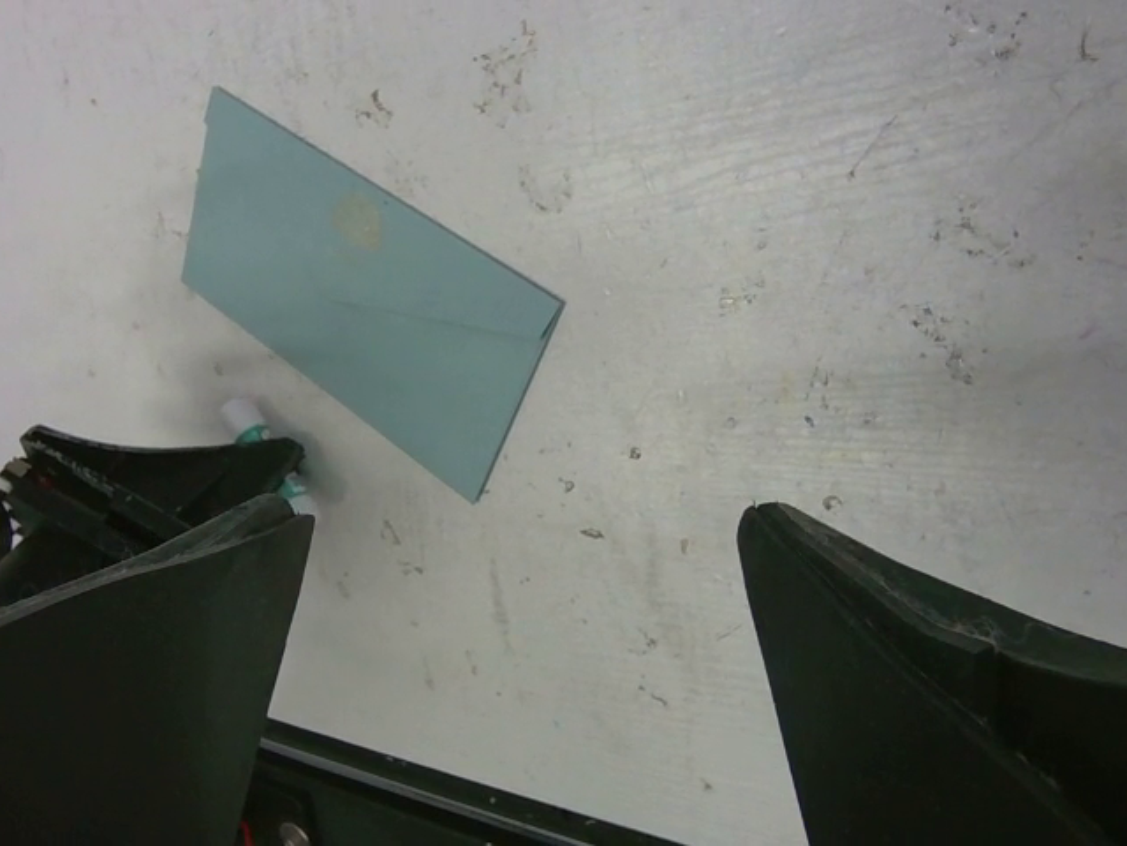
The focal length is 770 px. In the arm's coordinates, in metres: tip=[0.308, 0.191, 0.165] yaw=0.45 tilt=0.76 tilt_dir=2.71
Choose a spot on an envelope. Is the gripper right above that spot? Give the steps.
Envelope: pixel (377, 300)
Where the gripper would land: (752, 357)
Offset right in the picture ≈ -0.178 m
Offset up in the picture ≈ 0.007 m
Picture right, in the arm's axes = (cos(yaw), sin(yaw)) = (cos(0.45), sin(0.45)) = (0.900, 0.435)
Picture up, in the arm's axes = (-sin(yaw), cos(yaw)) = (-0.435, 0.900)
Move = offset right × picture right + offset up × picture up = -0.178 × (0.900, 0.435) + 0.007 × (-0.435, 0.900) = (-0.163, -0.071) m
Target = tip + move = (0.308, 0.191) + (-0.163, -0.071) = (0.145, 0.120) m
Distance to move = √((-0.163)² + (-0.071)²) = 0.178 m
Lined up (within 0.02 m)? 0.178 ≥ 0.02, so no
